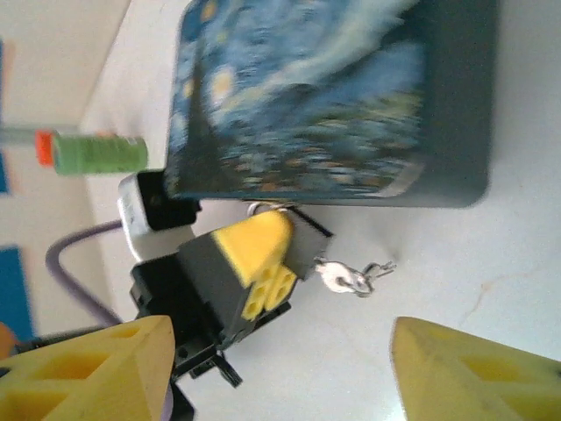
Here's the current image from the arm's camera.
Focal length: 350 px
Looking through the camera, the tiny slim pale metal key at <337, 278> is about 17.8 centimetres away.
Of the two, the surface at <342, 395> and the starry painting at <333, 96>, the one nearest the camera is the starry painting at <333, 96>.
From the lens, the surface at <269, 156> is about 15.6 centimetres away.
